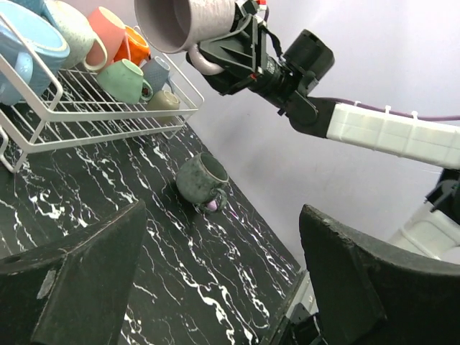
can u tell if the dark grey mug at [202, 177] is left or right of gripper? left
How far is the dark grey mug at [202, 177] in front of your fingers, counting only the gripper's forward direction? 10.2 inches
